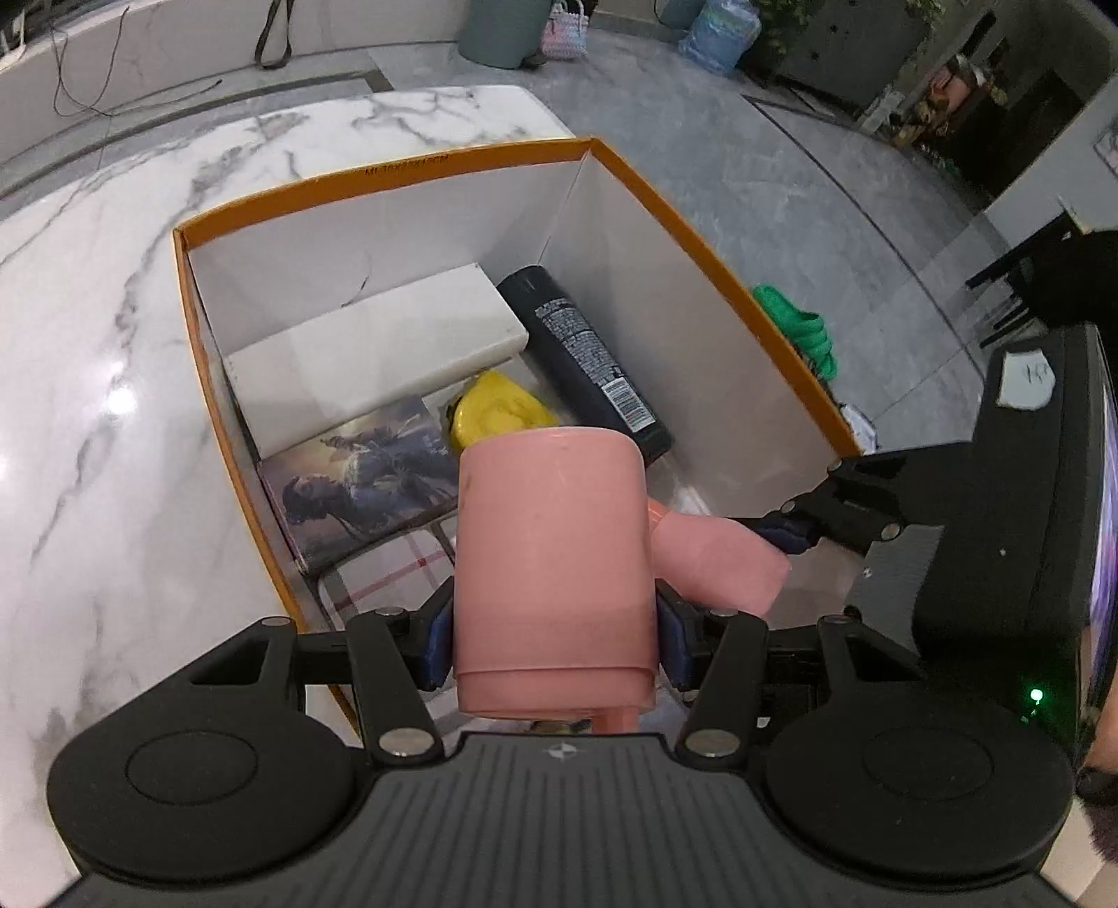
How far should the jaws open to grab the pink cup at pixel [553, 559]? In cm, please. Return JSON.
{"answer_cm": 4.8}
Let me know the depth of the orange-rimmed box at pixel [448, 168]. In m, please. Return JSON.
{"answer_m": 0.210}
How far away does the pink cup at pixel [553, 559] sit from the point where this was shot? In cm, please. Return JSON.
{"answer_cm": 11.4}
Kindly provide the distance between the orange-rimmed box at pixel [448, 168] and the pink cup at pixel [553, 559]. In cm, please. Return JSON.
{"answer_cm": 19.2}
